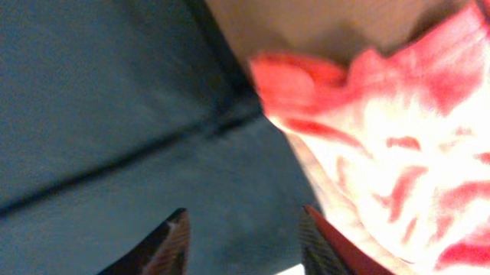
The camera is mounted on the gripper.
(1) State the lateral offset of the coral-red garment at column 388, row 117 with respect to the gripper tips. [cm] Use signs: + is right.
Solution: +7.5
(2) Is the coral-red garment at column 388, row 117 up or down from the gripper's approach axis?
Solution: up
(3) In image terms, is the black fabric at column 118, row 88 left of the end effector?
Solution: Yes.
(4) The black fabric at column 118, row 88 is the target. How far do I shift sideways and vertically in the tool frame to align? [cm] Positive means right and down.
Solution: (-7.7, -3.5)
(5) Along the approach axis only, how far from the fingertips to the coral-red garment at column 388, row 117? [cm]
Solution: 4.9
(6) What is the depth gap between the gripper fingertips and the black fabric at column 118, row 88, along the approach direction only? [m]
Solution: 0.079
